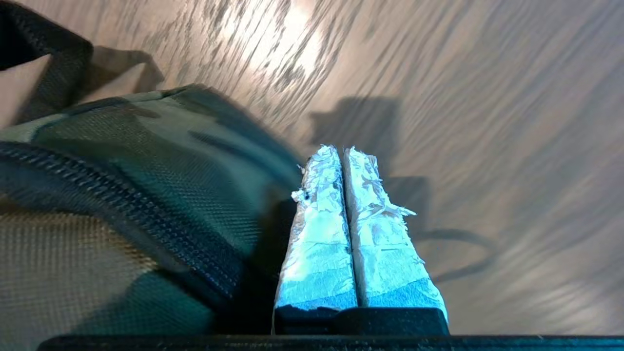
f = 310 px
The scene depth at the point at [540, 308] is 284 mm.
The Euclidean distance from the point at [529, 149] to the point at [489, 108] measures 47 mm.
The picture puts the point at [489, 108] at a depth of 230 mm.
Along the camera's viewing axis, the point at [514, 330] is 290 mm out.
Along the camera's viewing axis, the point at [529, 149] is 240 mm out.
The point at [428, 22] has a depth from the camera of 214 mm.
